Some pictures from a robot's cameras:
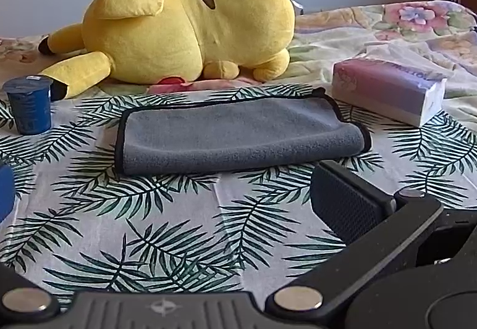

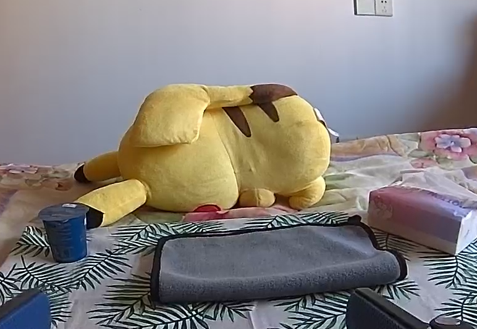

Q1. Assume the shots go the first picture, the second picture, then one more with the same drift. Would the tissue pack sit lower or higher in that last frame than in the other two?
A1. lower

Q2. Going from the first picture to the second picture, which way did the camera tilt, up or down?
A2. up

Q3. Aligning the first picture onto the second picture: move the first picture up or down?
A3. down

